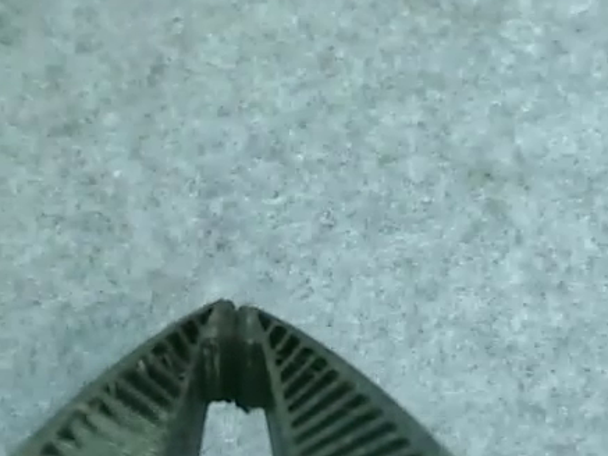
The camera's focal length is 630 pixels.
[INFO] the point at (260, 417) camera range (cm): 15.2
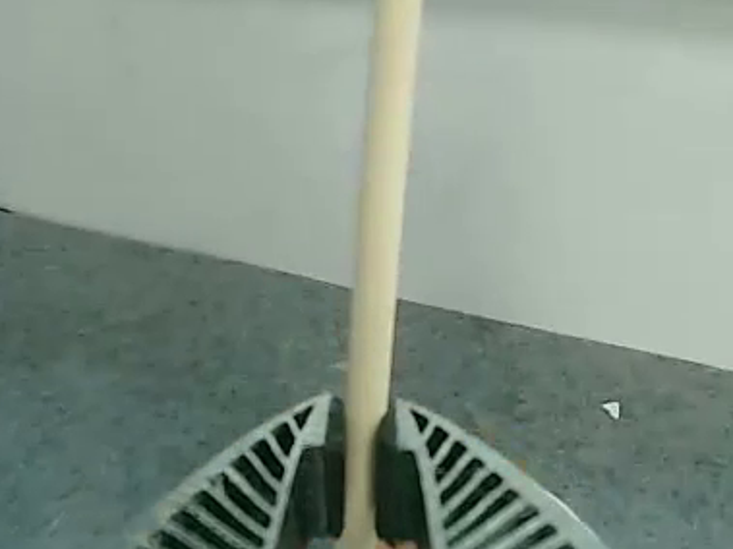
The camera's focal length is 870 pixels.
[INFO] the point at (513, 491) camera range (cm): 10.1
